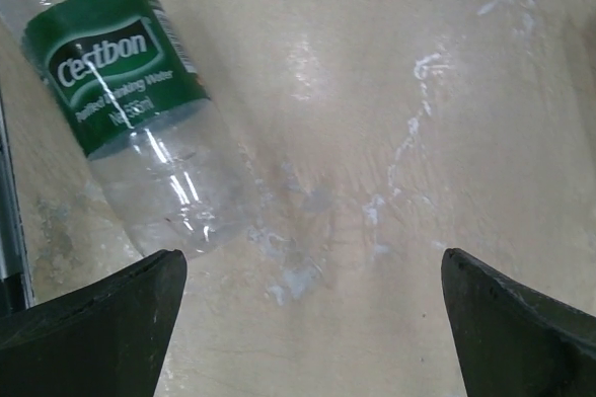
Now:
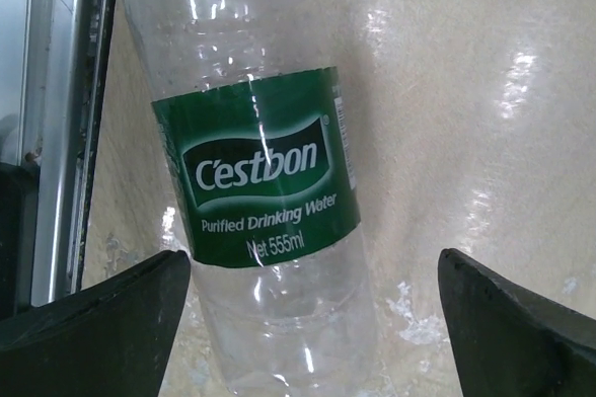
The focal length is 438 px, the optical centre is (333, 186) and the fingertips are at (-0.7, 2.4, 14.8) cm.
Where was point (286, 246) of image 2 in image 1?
[139, 109]
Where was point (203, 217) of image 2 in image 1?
[75, 110]
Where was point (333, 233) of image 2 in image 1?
[179, 99]
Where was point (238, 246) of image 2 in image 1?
[105, 120]
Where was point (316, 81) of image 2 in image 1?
out of view
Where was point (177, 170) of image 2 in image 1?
[48, 82]
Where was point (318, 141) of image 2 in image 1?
[144, 34]
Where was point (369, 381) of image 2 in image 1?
[289, 259]
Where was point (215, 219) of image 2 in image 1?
[83, 106]
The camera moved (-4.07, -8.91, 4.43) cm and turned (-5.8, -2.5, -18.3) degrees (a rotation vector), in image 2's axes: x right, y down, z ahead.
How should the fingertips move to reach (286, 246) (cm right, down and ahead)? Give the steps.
Match in image 1: (139, 109)
Lens distortion: small
With the camera's turn undone = (139, 109) rotated by (5.8, 2.5, 18.3) degrees = (197, 9)
Shift in y = 9 - 246 = -237 px
Pixels from centre = 9 - 186 = -177 px
Depth = (focal length · move down - pixels from centre · move ahead) / shift = (438 · (-8.91) - (-177) · 4.43) / (-237) = (-3902.58 - (-784.11)) / (-237) = -3118.47 / (-237) = 13.2 cm
Right of the camera = (x - centre x) · depth / focal length = (286 - 333) · 13.2 / 438 = -1.4 cm
Down from the camera = (y - centre y) · depth / focal length = (246 - 186) · 13.2 / 438 = 1.8 cm
From the fingertips = (right, down, depth) - fingertips = (-1.4, 1.8, 13.2) - (-0.7, 2.4, 14.8) = (-0.7, -0.6, -1.6) cm
Between the fingers? maybe
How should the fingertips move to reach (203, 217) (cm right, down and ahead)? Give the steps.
Match in image 1: (75, 110)
Lens distortion: small
With the camera's turn undone = (75, 110) rotated by (5.8, 2.5, 18.3) degrees = (136, -9)
Shift in y = -9 - 217 = -226 px
Pixels from centre = -9 - 186 = -195 px
Depth = (focal length · move down - pixels from centre · move ahead) / shift = (438 · (-8.91) - (-195) · 4.43) / (-226) = (-3902.58 - (-863.85)) / (-226) = -3038.73 / (-226) = 13.4 cm
Right of the camera = (x - centre x) · depth / focal length = (203 - 333) · 13.4 / 438 = -4.0 cm
Down from the camera = (y - centre y) · depth / focal length = (217 - 186) · 13.4 / 438 = 0.9 cm
From the fingertips = (right, down, depth) - fingertips = (-4.0, 0.9, 13.4) - (-0.7, 2.4, 14.8) = (-3.3, -1.5, -1.4) cm
Between the fingers? no
